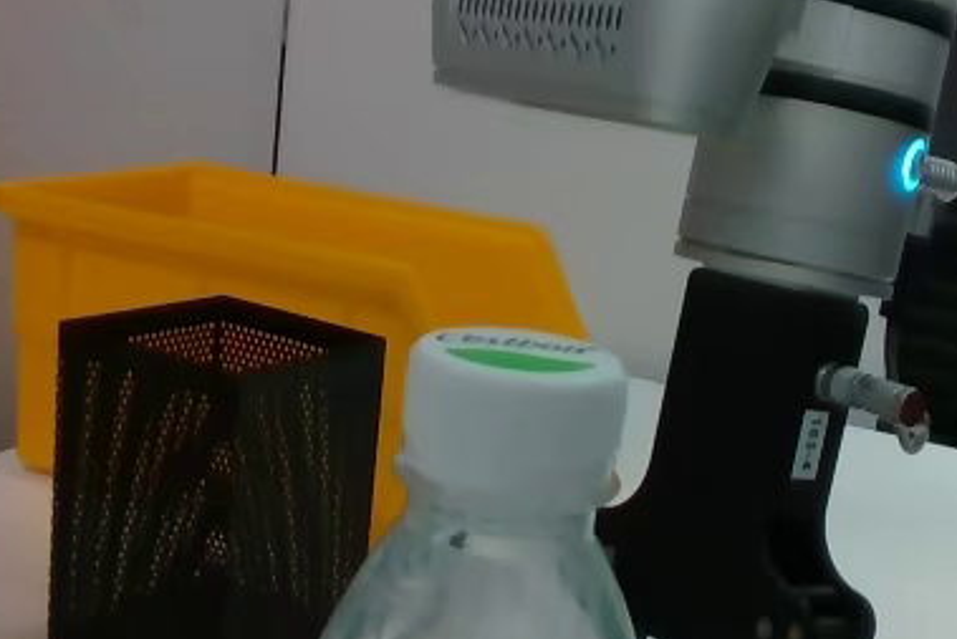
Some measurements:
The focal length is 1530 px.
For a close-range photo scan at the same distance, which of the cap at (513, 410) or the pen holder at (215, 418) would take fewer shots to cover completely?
The cap.
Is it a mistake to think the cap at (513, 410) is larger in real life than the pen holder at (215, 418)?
Yes.
